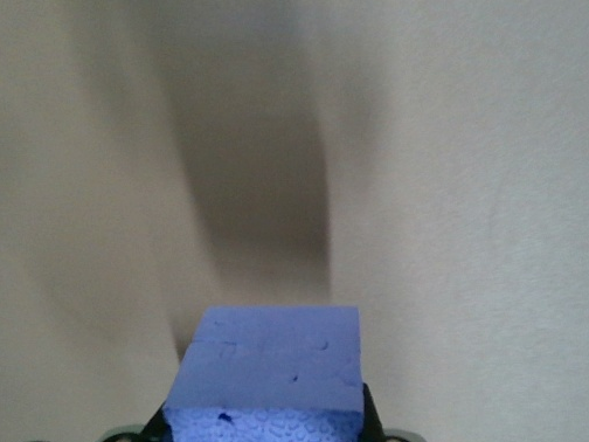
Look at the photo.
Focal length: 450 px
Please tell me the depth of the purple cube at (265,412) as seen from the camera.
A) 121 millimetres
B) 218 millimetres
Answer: A
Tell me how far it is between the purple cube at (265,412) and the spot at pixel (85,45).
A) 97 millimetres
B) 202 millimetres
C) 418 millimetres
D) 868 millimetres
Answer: B
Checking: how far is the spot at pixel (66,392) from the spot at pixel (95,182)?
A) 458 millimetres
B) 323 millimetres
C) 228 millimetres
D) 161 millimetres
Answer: D
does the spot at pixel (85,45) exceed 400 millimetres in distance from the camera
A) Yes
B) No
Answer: B
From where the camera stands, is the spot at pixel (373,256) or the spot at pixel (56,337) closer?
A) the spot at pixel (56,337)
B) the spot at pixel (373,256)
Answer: B
